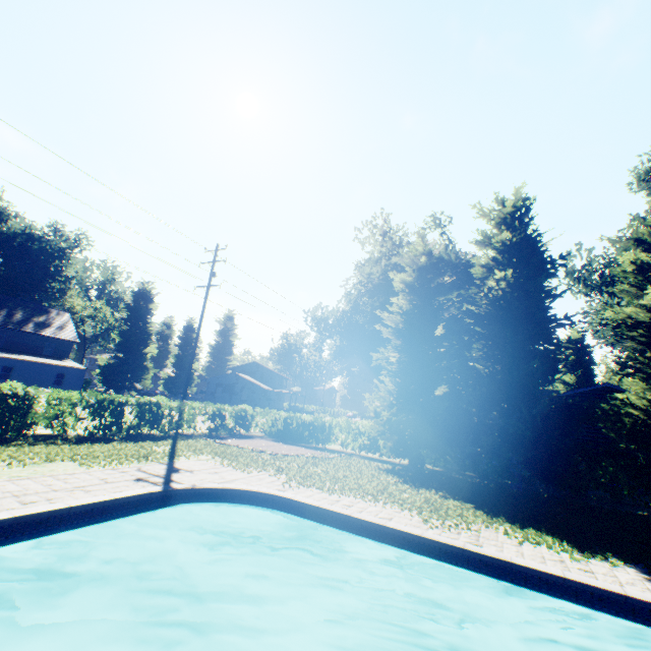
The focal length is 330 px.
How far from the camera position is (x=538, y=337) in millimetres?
13930

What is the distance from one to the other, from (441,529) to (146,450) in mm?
10571

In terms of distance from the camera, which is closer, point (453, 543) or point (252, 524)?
point (453, 543)

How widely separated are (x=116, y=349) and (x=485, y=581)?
45791 mm

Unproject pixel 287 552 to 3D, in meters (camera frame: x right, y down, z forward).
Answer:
(-0.96, 5.73, 8.21)

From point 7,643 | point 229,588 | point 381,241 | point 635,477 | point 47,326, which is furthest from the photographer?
point 47,326

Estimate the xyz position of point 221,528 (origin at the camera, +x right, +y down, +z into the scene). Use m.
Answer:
(-2.74, 5.32, 8.54)

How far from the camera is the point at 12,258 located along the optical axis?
4988cm

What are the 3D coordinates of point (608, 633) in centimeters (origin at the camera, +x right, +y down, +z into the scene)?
(472, 512, 542)

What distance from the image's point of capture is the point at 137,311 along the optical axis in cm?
4188

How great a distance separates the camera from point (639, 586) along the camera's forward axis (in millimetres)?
5863

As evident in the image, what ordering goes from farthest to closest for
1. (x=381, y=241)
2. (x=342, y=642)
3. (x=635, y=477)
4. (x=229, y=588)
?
(x=381, y=241), (x=635, y=477), (x=229, y=588), (x=342, y=642)

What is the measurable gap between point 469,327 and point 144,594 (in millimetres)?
40466

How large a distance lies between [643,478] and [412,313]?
33.2 ft

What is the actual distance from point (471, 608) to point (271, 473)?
21.5 ft

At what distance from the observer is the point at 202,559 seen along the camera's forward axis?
8273 millimetres

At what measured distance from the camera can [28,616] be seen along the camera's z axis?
222 inches

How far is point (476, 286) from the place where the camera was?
117ft

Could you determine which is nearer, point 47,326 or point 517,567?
point 517,567

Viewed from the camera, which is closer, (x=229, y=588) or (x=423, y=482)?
(x=229, y=588)

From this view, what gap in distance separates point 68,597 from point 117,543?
3.35ft

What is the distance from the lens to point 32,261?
171 ft

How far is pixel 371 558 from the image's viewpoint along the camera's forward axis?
7.31 meters
